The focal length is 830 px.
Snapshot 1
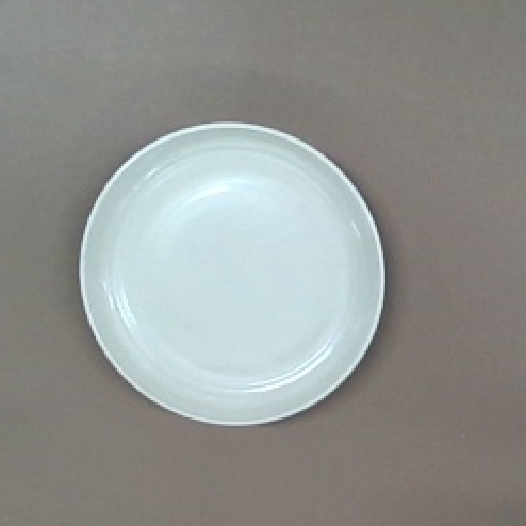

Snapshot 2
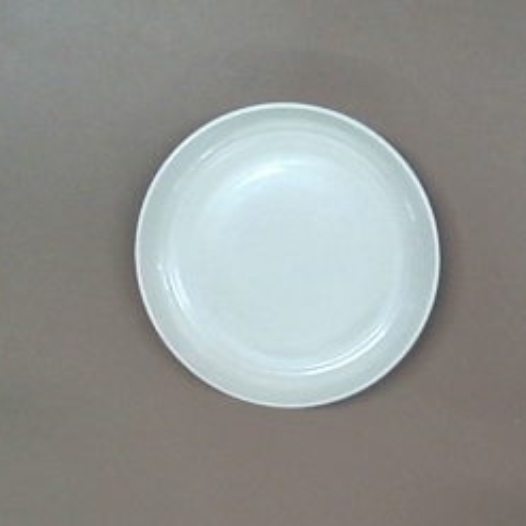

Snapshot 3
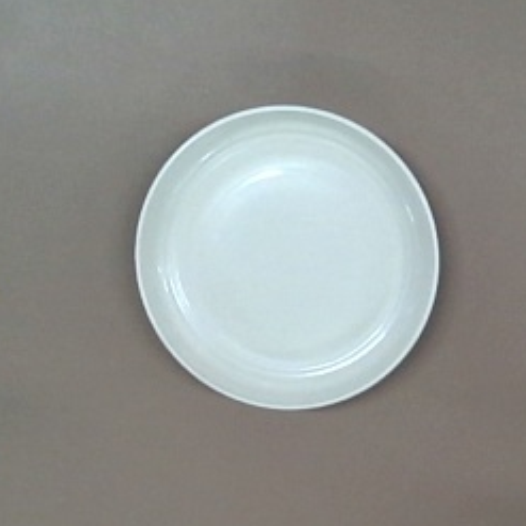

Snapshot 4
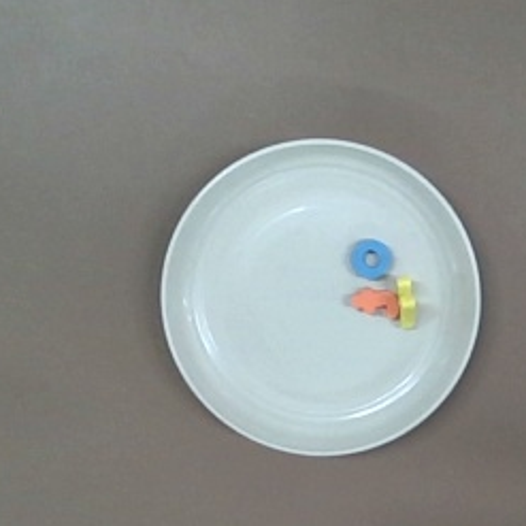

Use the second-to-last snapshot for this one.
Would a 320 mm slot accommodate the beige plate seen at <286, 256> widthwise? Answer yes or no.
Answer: yes
